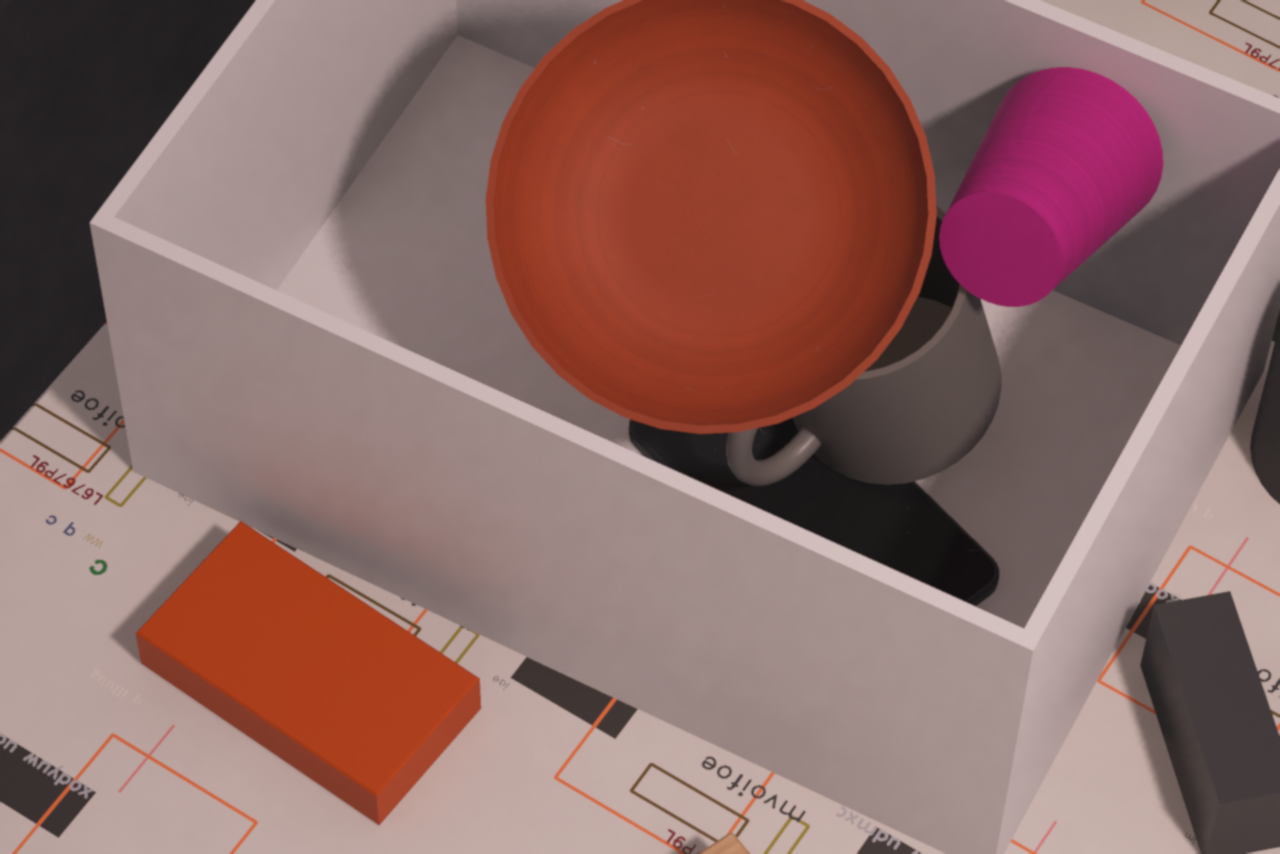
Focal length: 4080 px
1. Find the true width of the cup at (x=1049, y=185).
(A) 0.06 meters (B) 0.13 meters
A
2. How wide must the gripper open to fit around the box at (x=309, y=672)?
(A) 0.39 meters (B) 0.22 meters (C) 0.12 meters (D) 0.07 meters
D
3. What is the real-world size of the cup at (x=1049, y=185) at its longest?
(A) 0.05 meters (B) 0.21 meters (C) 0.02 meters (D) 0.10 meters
D
